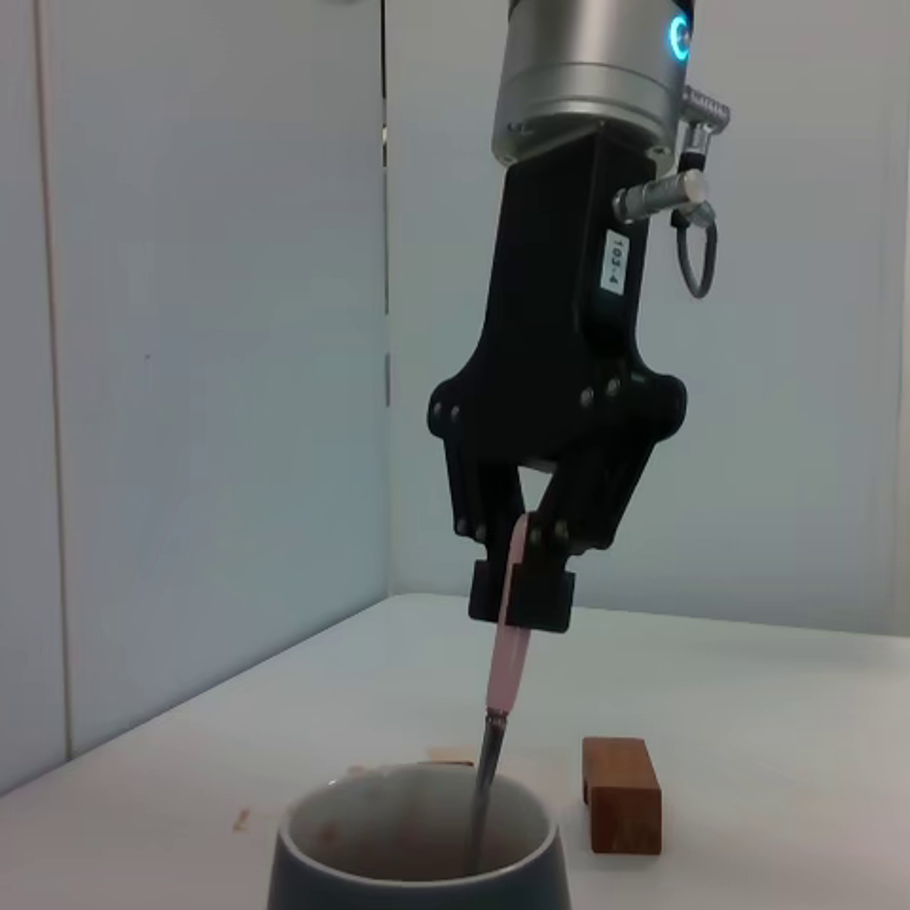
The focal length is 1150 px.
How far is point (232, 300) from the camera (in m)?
0.75
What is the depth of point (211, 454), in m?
0.73
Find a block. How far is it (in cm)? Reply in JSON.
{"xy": [622, 795], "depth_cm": 49.2}
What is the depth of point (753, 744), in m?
0.63
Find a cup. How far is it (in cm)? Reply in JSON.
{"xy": [419, 857], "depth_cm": 36.0}
